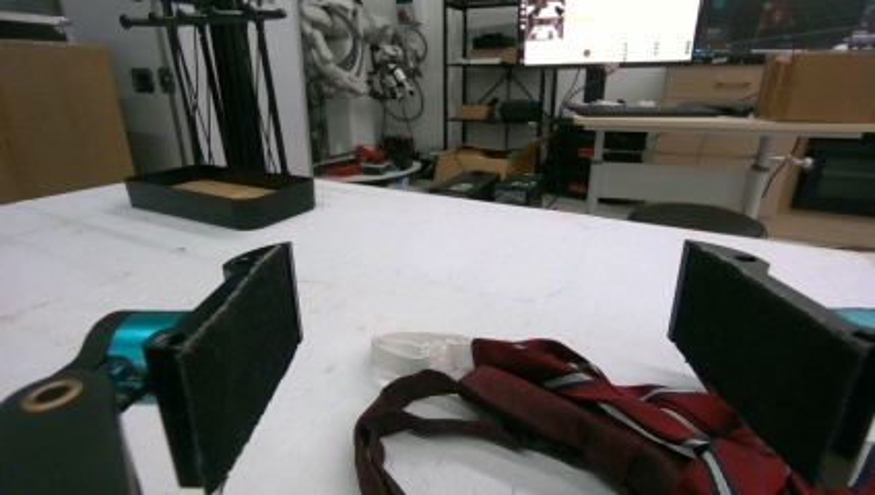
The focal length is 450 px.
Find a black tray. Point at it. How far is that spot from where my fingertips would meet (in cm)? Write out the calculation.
Where the fingertips would meet: pixel (473, 272), depth ≈ 11.2 cm
Black tray: pixel (219, 201), depth ≈ 40.7 cm
Forward = object depth - fingertip depth = 40.7 - 11.2 = 29.5 cm
Right of the fingertips ≈ -20.8 cm
Down from the fingertips ≈ -4.7 cm
Distance = sqrt(forward^2 + right^2 + down^2) = sqrt(29.5^2 + (-20.8)^2 + (-4.7)^2) = 36.4 cm
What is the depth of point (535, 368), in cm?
18.1
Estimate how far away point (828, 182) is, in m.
2.078
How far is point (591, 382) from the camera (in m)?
0.167
